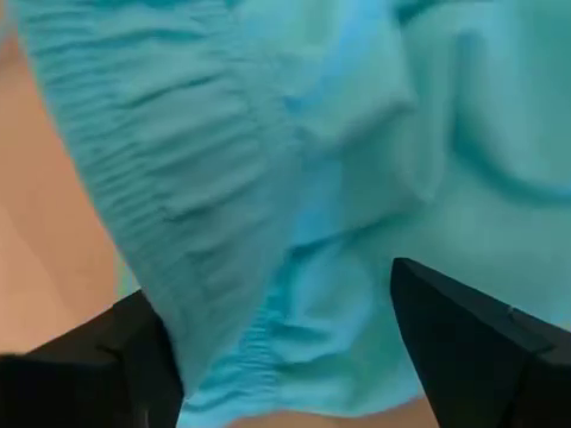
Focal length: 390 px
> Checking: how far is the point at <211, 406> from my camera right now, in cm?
Close to 11.9 centimeters.
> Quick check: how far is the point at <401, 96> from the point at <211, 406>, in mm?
~114 millimeters
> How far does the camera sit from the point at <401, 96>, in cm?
Depth: 12.3 centimeters.
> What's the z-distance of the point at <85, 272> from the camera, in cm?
14.9 centimeters from the camera.
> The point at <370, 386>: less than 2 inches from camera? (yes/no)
no
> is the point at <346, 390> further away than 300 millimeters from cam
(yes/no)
no
